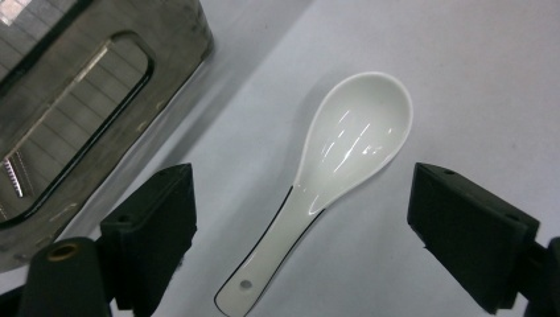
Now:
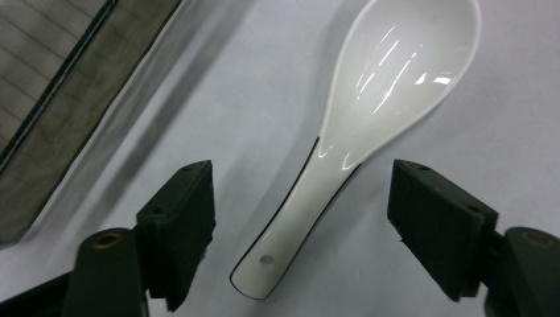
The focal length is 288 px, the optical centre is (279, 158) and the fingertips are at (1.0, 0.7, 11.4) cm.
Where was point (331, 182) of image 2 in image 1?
[300, 223]
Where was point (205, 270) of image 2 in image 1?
[193, 291]
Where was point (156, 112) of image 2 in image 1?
[164, 158]
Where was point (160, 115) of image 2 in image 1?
[167, 160]
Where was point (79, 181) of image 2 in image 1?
[93, 212]
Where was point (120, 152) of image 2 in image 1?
[130, 189]
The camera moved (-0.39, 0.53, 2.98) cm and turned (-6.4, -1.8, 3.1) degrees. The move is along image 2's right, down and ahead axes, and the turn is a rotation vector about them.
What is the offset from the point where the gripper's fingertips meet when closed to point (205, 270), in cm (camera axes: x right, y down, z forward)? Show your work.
In image 1: (193, 291)
Lens distortion: small, but there's too little parallax to triangulate reliably
Estimated depth ≈ 11.9 cm
Right of the camera = (x - centre x) * depth / focal length = (205 - 279) * 11.9 / 288 = -3.1 cm
Down from the camera = (y - centre y) * depth / focal length = (270 - 158) * 11.9 / 288 = 4.6 cm
Offset = (right, down, depth) - fingertips = (-3.1, 4.6, 11.9) - (1.0, 0.7, 11.4) = (-4.1, 3.9, 0.5) cm
Is that point where the fingertips would close? no
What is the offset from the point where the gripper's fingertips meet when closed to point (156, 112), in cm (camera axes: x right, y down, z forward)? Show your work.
In image 1: (164, 158)
Lens distortion: small
Corrected for the turn = (164, 158) rotated by (6.4, 1.8, -3.1) degrees = (173, 132)
Disparity in y = 132 - 112 = 20 px
Pixels from centre = 132 - 158 = -26 px
Depth = (focal length * move down - pixels from centre * move ahead) / disparity = (288 * 0.53 - (-26) * 2.98) / 20 = (152.64 - (-77.48)) / 20 = 230.12 / 20 = 11.5 cm
Right of the camera = (x - centre x) * depth / focal length = (156 - 279) * 11.5 / 288 = -4.9 cm
Down from the camera = (y - centre y) * depth / focal length = (112 - 158) * 11.5 / 288 = -1.8 cm
Offset = (right, down, depth) - fingertips = (-4.9, -1.8, 11.5) - (1.0, 0.7, 11.4) = (-5.9, -2.5, 0.1) cm
Is that point where the fingertips would close? no
